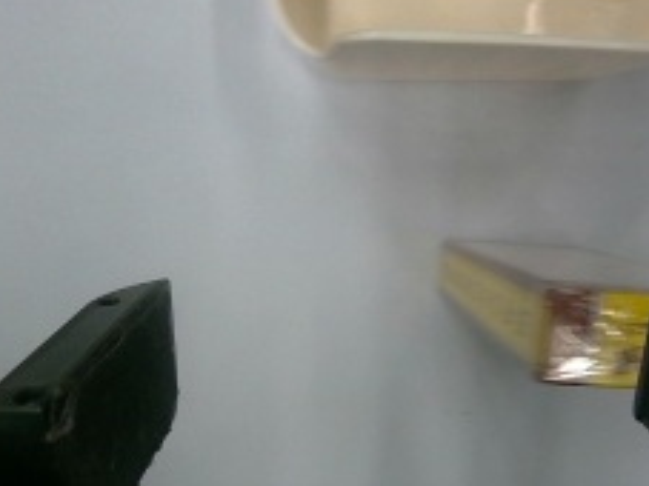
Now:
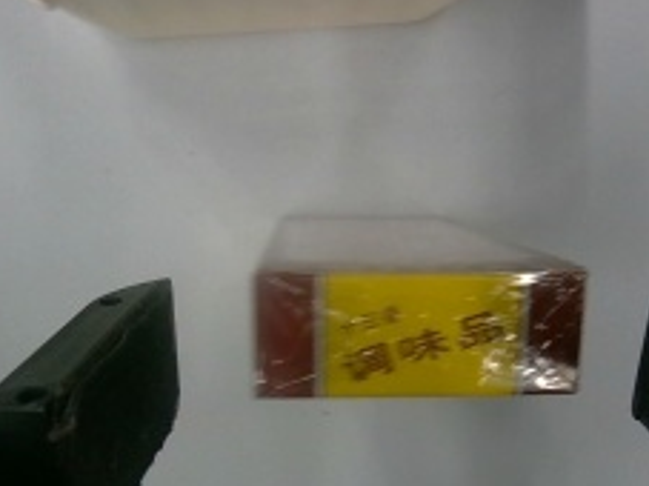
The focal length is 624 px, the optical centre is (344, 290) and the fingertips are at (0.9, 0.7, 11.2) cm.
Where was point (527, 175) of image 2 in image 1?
out of view
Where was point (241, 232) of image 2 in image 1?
[406, 251]
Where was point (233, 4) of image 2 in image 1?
[457, 64]
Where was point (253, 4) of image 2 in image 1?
[472, 65]
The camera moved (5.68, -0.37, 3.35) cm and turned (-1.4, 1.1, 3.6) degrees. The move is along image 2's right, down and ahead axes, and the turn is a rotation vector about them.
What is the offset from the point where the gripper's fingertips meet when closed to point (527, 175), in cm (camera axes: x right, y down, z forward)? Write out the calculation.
Match in image 1: out of view, so can't triangulate
Depth by eye: about 22.9 cm
Right of the camera = (x - centre x) * depth / focal length = (527 - 344) * 22.9 / 624 = 6.7 cm
Down from the camera = (y - centre y) * depth / focal length = (175 - 290) * 22.9 / 624 = -4.2 cm
Offset = (right, down, depth) - fingertips = (6.7, -4.2, 22.9) - (0.9, 0.7, 11.2) = (5.8, -4.9, 11.7) cm
Would the fingertips close on that exact spot? no
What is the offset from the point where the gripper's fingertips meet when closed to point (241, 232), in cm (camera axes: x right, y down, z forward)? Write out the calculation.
Match in image 1: (406, 251)
Lens distortion: small
Without the rotation = (406, 251) rotated by (1.4, -1.1, -3.6) degrees = (391, 232)
Parallax in x = 391 - 241 = 150 px
Pixels from centre = 391 - 344 = 47 px
Depth = (focal length * move right - pixels from centre * move ahead) / parallax = (624 * 5.68 - 47 * 3.35) / 150 = (3544.32 - 157.45) / 150 = 3386.87 / 150 = 22.6 cm
Right of the camera = (x - centre x) * depth / focal length = (241 - 344) * 22.6 / 624 = -3.7 cm
Down from the camera = (y - centre y) * depth / focal length = (232 - 290) * 22.6 / 624 = -2.1 cm
Offset = (right, down, depth) - fingertips = (-3.7, -2.1, 22.6) - (0.9, 0.7, 11.2) = (-4.6, -2.8, 11.4) cm
Would the fingertips close on that exact spot? no
